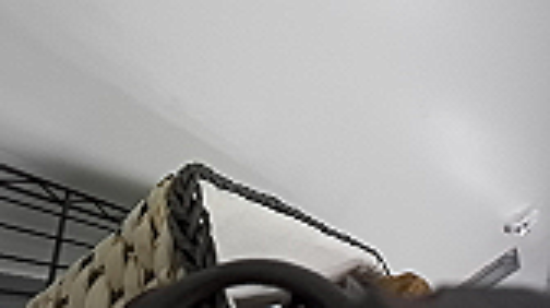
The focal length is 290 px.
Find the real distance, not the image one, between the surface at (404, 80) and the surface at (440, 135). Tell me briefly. About 19.7 cm.
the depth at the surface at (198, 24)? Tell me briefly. About 32.8 cm.
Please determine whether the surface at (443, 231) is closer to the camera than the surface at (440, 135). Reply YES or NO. NO
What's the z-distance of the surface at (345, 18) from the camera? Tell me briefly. Depth: 38.7 cm.
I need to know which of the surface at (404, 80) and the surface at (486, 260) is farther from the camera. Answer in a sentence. The surface at (486, 260) sits farther back.
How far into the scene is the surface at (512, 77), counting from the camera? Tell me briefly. Estimated at 57.5 cm.
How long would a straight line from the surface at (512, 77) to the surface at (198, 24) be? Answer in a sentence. I'd say 61.1 cm.
